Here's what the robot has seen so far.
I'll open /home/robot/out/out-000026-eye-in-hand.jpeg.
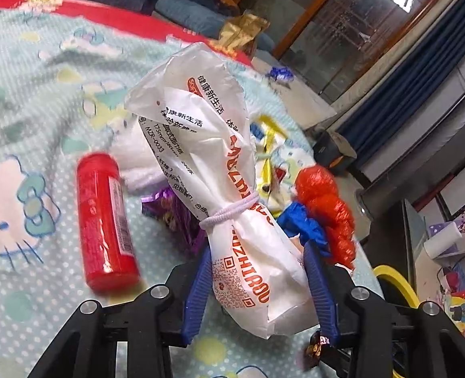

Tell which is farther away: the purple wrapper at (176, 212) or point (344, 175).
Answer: Point (344, 175)
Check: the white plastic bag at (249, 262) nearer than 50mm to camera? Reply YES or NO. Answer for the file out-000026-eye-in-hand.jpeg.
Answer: NO
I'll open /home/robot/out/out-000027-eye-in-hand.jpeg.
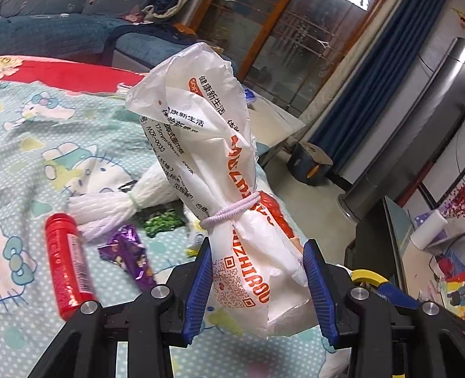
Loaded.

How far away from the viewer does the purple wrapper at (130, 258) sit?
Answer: 190mm
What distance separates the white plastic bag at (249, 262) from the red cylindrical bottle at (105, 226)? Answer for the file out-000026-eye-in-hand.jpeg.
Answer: 87mm
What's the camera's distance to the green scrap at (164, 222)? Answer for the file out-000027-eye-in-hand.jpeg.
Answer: 260mm
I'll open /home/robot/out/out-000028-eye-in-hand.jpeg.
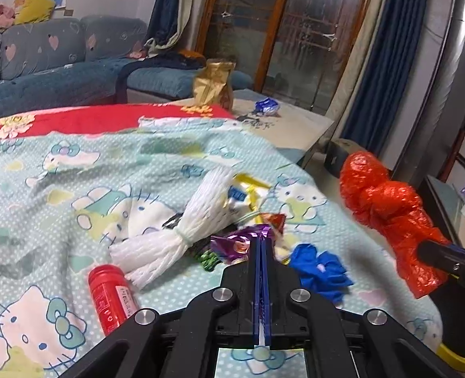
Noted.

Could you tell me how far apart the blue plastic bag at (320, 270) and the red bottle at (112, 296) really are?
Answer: 178mm
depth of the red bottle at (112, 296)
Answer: 156mm
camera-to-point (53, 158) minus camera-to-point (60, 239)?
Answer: 110mm
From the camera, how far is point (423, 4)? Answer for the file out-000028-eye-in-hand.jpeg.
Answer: 1084mm
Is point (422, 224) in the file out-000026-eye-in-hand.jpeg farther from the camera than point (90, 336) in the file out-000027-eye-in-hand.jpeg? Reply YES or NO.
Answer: YES
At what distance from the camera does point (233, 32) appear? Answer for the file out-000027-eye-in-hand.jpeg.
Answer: 2273mm
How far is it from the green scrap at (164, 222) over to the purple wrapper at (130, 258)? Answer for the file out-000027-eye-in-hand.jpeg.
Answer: 74mm
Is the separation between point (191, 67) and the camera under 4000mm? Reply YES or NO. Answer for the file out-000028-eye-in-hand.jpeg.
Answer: YES
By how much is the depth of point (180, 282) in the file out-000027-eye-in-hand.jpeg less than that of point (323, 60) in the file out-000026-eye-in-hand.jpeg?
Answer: 1998mm
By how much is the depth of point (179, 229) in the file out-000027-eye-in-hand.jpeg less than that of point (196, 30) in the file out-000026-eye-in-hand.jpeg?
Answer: 1130mm
